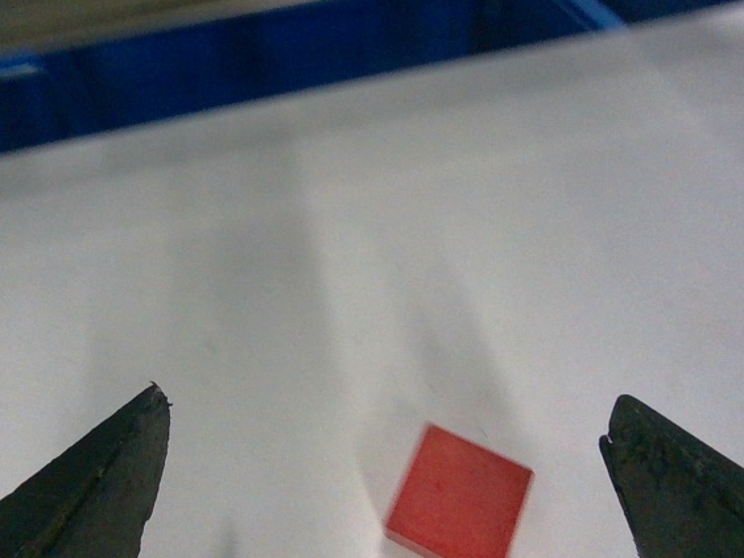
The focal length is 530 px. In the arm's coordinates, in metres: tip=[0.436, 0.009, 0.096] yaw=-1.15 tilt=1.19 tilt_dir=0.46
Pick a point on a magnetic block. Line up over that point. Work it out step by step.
Magnetic block: at (455, 511)
Spot straight below the gripper: (394, 530)
Offset right in the picture ~ 0.021 m
Offset up in the picture ~ 0.005 m
Picture right, in the arm's axes = (cos(yaw), sin(yaw)) = (cos(-1.15), sin(-1.15)) = (0.408, -0.913)
Picture up, in the arm's axes = (-sin(yaw), cos(yaw)) = (0.913, 0.408)
Move = offset right * picture right + offset up * picture up = 0.021 * (0.408, -0.913) + 0.005 * (0.913, 0.408) = (0.013, -0.017) m
New position = tip + move = (0.436, 0.009) + (0.013, -0.017) = (0.449, -0.008) m
Length of the move = sqrt(0.013**2 + (-0.017)**2) = 0.021 m
Lined up already (within 0.02 m)? 0.021 >= 0.02, so no
